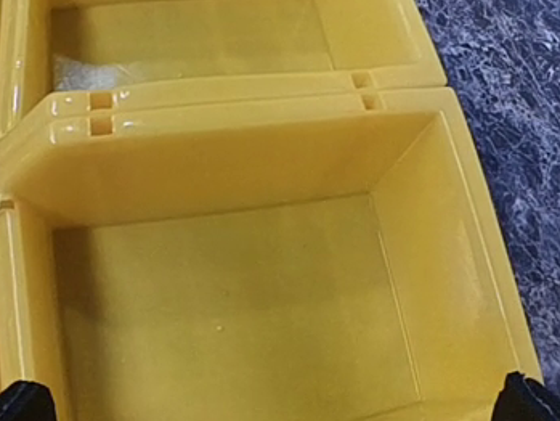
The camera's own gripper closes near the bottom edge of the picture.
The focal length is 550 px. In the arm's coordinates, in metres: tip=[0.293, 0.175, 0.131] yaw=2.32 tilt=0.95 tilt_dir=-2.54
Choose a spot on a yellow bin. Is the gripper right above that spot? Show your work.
Yellow bin: at (260, 299)
Spot straight below the gripper: (216, 415)
Offset right in the image: about 0.018 m
Offset up in the image: about 0.049 m
Image right, in the arm's axes = (cos(yaw), sin(yaw)) = (cos(2.32), sin(2.32)) = (-0.681, 0.732)
Image up, in the arm's axes = (-sin(yaw), cos(yaw)) = (-0.732, -0.681)
Move = offset right * image right + offset up * image up = 0.018 * (-0.681, 0.732) + 0.049 * (-0.732, -0.681) = (-0.048, -0.020) m
Target = tip + move = (0.293, 0.175) + (-0.048, -0.020) = (0.245, 0.155) m
Length of the move = sqrt((-0.048)^2 + (-0.020)^2) = 0.052 m
Lined up (within 0.02 m)? 0.052 >= 0.02, so no
